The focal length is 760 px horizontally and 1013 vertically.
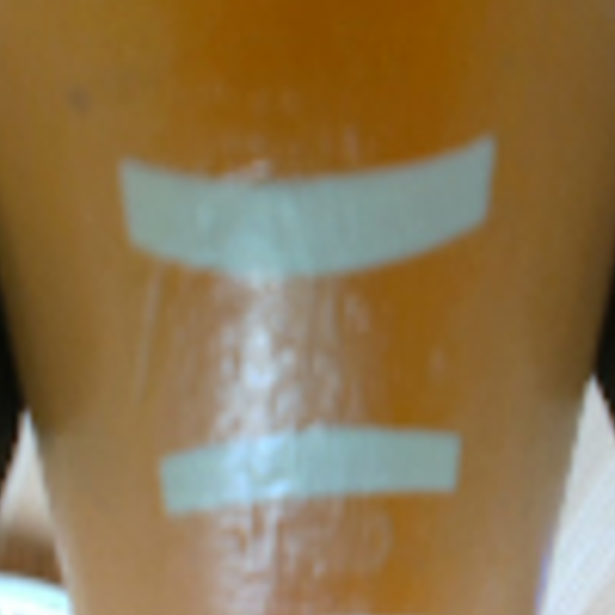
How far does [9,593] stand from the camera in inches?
13.92

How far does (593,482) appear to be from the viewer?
1.220 feet

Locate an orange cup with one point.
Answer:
[298, 347]

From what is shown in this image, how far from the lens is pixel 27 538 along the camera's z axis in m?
0.367

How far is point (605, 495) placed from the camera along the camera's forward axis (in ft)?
1.230

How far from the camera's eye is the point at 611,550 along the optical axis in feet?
1.273
